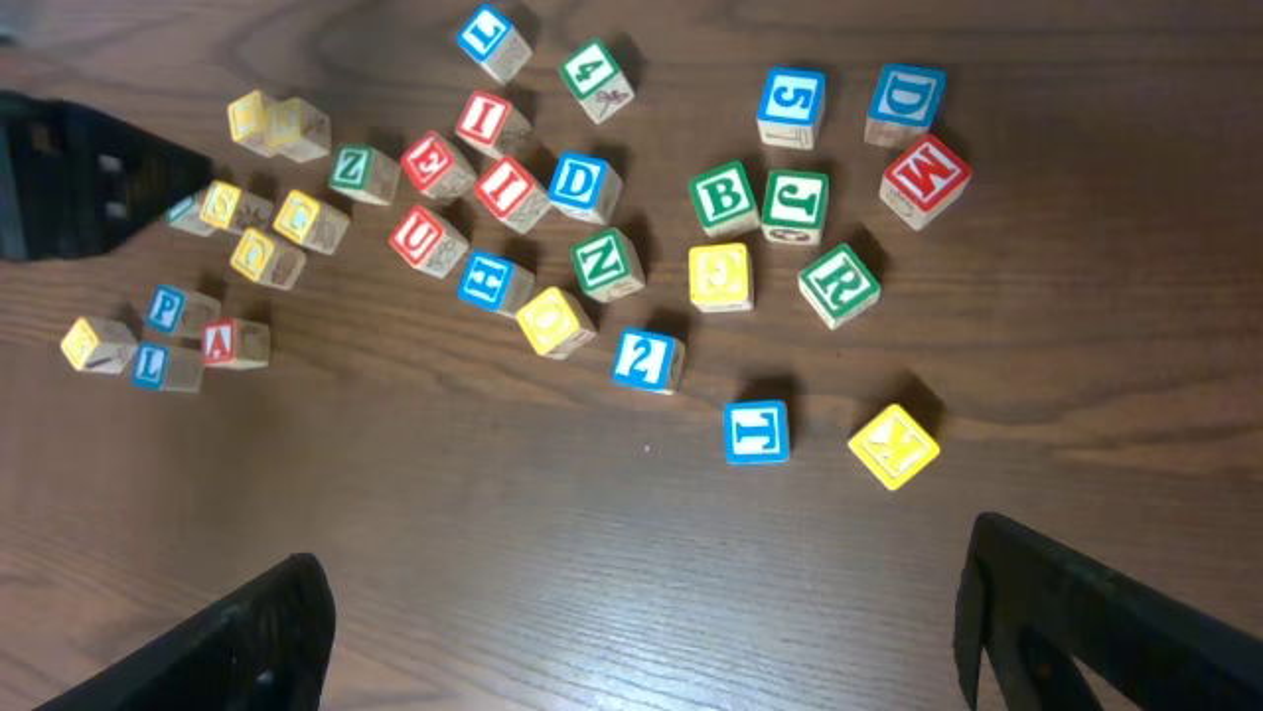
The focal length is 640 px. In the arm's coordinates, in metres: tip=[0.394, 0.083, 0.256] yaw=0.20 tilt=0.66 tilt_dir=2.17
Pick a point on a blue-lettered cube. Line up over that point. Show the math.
Blue-lettered cube: pixel (756, 421)
Where the gripper would land: (768, 500)
Offset right in the picture ≈ -0.002 m
Offset up in the picture ≈ 0.040 m
Picture right, in the arm's axes = (cos(yaw), sin(yaw)) = (cos(0.20), sin(0.20)) = (0.980, 0.199)
Picture up, in the arm's axes = (-sin(yaw), cos(yaw)) = (-0.199, 0.980)
Move = offset right · picture right + offset up · picture up = -0.002 · (0.980, 0.199) + 0.040 · (-0.199, 0.980) = (-0.010, 0.039) m
New position = tip + move = (0.394, 0.083) + (-0.010, 0.039) = (0.384, 0.122) m
Length of the move = √((-0.010)² + 0.039²) = 0.040 m
Already lined up (within 0.02 m)? 0.040 ≥ 0.02, so no
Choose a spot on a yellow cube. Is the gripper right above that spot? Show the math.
Yellow cube: pixel (892, 445)
Where the gripper would land: (768, 500)
Offset right in the picture ≈ 0.061 m
Offset up in the picture ≈ 0.027 m
Picture right, in the arm's axes = (cos(yaw), sin(yaw)) = (cos(0.20), sin(0.20)) = (0.980, 0.199)
Picture up, in the arm's axes = (-sin(yaw), cos(yaw)) = (-0.199, 0.980)
Move = offset right · picture right + offset up · picture up = 0.061 · (0.980, 0.199) + 0.027 · (-0.199, 0.980) = (0.054, 0.039) m
New position = tip + move = (0.394, 0.083) + (0.054, 0.039) = (0.448, 0.122) m
Length of the move = √(0.054² + 0.039²) = 0.067 m
Lined up (within 0.02 m)? 0.067 ≥ 0.02, so no
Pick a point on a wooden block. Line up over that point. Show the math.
Wooden block: pixel (928, 176)
Where the gripper would land: (768, 500)
Offset right in the picture ≈ 0.085 m
Offset up in the picture ≈ 0.157 m
Picture right, in the arm's axes = (cos(yaw), sin(yaw)) = (cos(0.20), sin(0.20)) = (0.980, 0.199)
Picture up, in the arm's axes = (-sin(yaw), cos(yaw)) = (-0.199, 0.980)
Move = offset right · picture right + offset up · picture up = 0.085 · (0.980, 0.199) + 0.157 · (-0.199, 0.980) = (0.052, 0.171) m
New position = tip + move = (0.394, 0.083) + (0.052, 0.171) = (0.446, 0.254) m
Length of the move = √(0.052² + 0.171²) = 0.179 m
Already lined up (within 0.02 m)? 0.179 ≥ 0.02, so no
